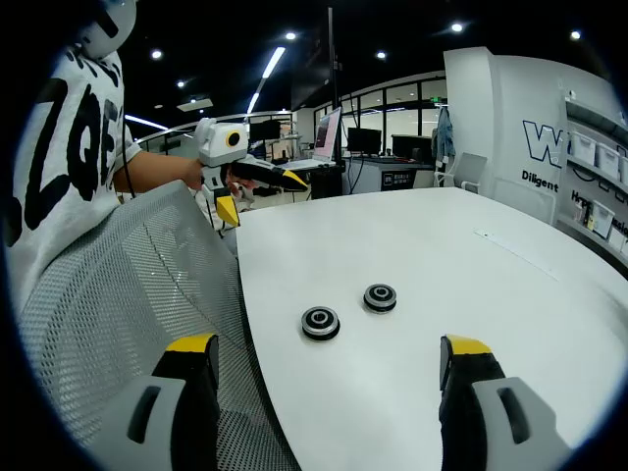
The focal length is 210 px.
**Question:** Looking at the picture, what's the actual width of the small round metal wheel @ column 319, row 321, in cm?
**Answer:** 4.3 centimetres

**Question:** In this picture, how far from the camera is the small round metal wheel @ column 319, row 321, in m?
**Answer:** 0.229 metres

